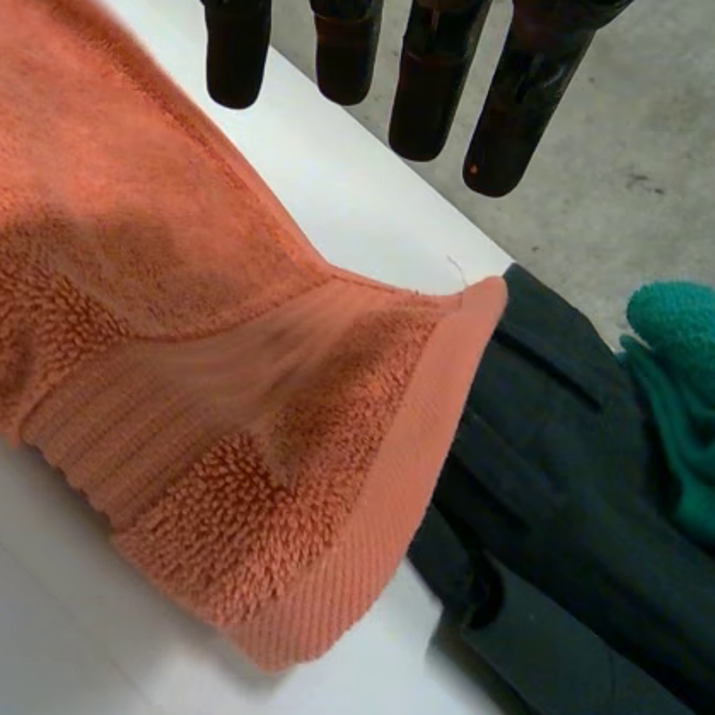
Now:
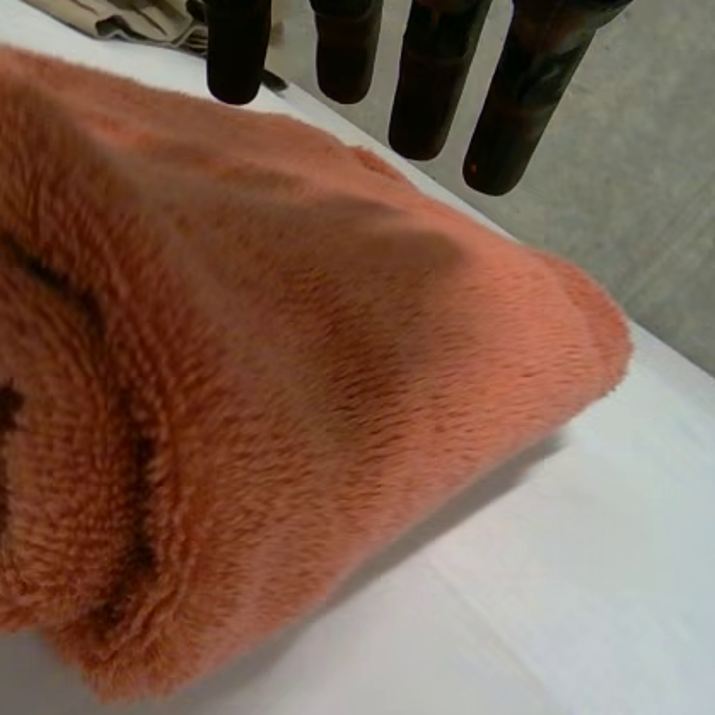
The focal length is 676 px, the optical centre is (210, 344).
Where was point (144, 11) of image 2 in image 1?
out of view
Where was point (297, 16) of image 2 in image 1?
out of view
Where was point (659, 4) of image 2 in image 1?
out of view
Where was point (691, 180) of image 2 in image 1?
out of view
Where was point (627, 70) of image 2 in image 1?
out of view
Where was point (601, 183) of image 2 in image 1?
out of view
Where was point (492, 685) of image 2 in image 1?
out of view
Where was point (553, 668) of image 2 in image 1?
out of view
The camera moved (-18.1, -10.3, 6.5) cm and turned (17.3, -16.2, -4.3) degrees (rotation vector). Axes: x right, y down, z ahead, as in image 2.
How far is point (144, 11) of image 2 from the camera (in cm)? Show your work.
In image 1: out of view, so can't triangulate
Depth by eye ≈ 58.1 cm
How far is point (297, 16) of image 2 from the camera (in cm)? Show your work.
In image 1: out of view, so can't triangulate
Depth by eye ≈ 85.2 cm
